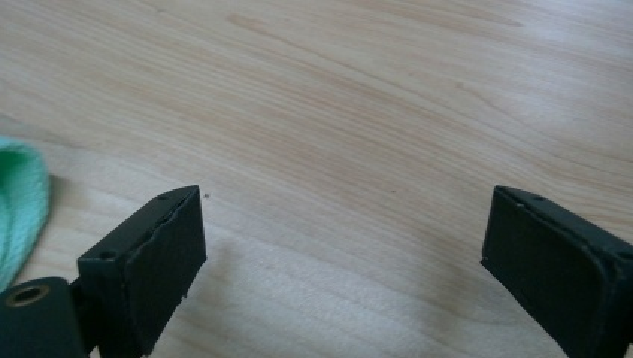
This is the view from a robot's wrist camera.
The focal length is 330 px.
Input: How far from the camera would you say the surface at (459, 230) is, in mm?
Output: 114 mm
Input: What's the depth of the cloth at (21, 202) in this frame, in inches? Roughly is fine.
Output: 4 in
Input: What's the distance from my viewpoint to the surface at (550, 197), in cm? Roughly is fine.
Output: 12 cm
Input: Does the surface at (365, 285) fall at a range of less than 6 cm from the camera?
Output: no
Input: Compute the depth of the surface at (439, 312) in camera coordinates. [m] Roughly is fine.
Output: 0.10 m
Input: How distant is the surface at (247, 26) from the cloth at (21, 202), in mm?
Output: 117 mm
